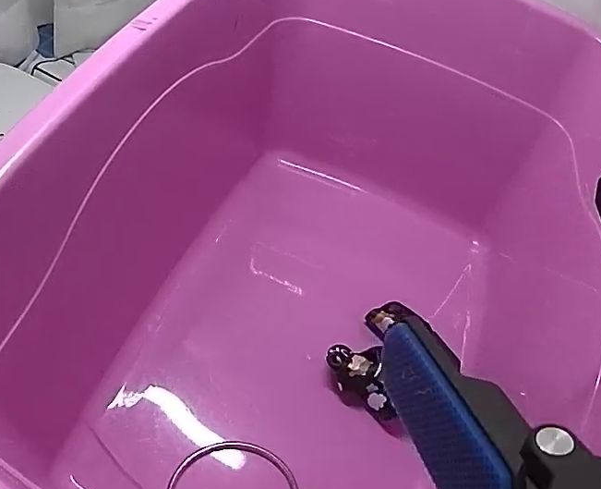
Locate the plastic tub with one point. If something is missing from the image, reply missing.
Answer:
column 142, row 65
